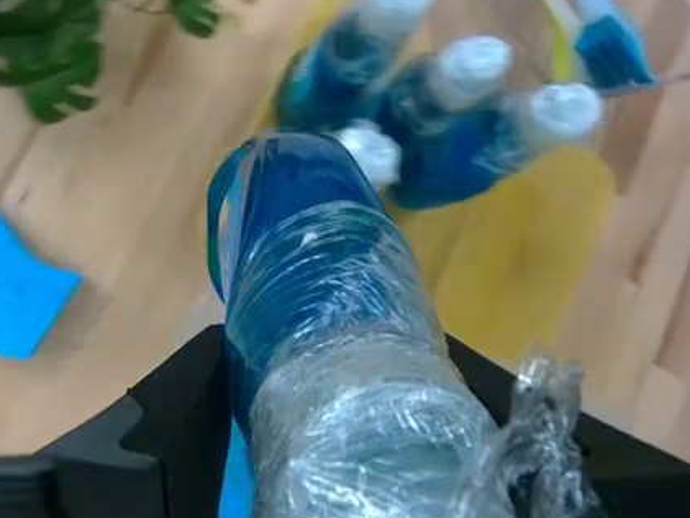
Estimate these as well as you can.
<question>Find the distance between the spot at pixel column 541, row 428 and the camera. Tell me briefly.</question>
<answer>The spot at pixel column 541, row 428 has a depth from the camera of 6.9 centimeters.</answer>
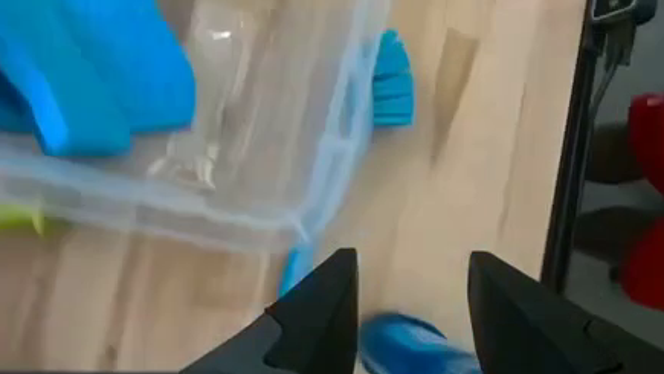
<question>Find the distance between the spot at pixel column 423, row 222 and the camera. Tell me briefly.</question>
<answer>The spot at pixel column 423, row 222 has a depth from the camera of 37.4 centimeters.</answer>
